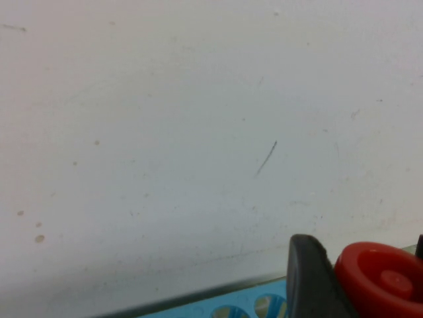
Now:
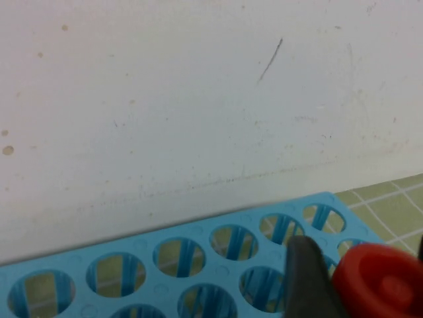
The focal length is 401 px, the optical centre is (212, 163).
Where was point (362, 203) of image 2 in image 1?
hidden
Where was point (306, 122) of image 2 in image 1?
[299, 206]
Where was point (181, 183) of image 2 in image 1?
[185, 260]
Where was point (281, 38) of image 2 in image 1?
[276, 141]
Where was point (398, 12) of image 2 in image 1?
[379, 116]
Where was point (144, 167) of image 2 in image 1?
[153, 248]
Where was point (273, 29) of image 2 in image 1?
[268, 134]
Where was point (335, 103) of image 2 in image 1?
[325, 189]
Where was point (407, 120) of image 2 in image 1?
[393, 201]
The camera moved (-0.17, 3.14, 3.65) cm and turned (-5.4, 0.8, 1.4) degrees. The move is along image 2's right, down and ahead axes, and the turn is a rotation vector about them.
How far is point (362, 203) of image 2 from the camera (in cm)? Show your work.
Same point in image 1: hidden, so can't triangulate
Depth by eye ≈ 34.3 cm
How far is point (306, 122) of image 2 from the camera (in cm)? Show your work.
Same point in image 1: (299, 206)
Lens distortion: small
Corrected for the turn = (299, 206) rotated by (5.4, -0.8, -1.4) degrees = (293, 166)
Shift in y = 166 - 122 = 44 px
Pixels from centre = 166 - 163 = 3 px
Depth = (focal length * move down - pixels from centre * move ahead) / shift = (401 * 3.14 - 3 * 3.65) / 44 = (1259.14 - 10.95) / 44 = 1248.19 / 44 = 28.4 cm
